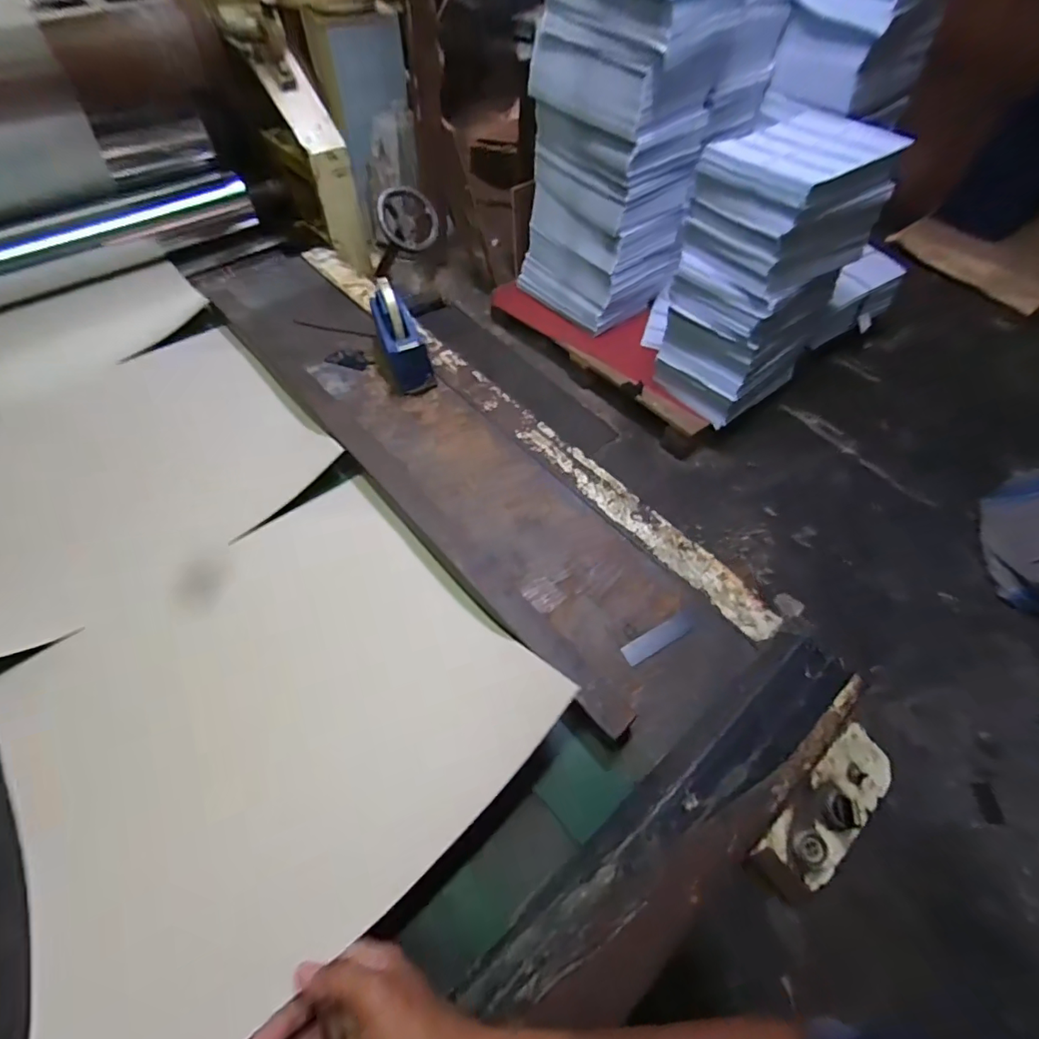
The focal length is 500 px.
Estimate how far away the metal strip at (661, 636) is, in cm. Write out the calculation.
Edges: (625, 659), (692, 618)
True size: about 8.9 cm
Size in pixels = sqrt((692 - 625)^2 + (659 - 618)^2) = 79 px
Depth = focal length * true size / size in pixels = 500 * 8.9 / 79 = 56.3 cm
